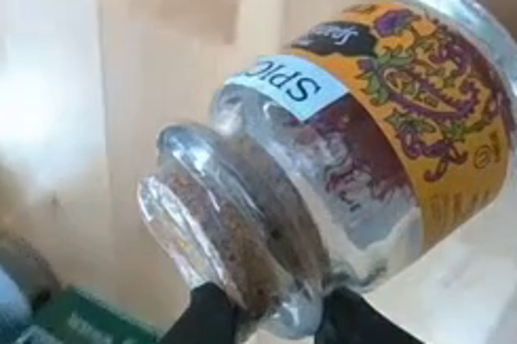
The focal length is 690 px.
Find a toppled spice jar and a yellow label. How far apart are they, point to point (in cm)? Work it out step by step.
Toppled spice jar: at (370, 136), depth ~ 10.4 cm
Yellow label: at (412, 70), depth ~ 10.9 cm
Offset in the image plane ~ 1.4 cm
Depth offset = 10.9 - 10.4 = 0.5 cm
Straight-line distance = sqrt(offset in the image plane**2 + depth offset**2) = sqrt(1.4**2 + 0.5**2) = 1.5 cm
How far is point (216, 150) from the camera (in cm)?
10.7
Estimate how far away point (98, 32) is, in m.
0.199
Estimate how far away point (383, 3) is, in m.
0.121
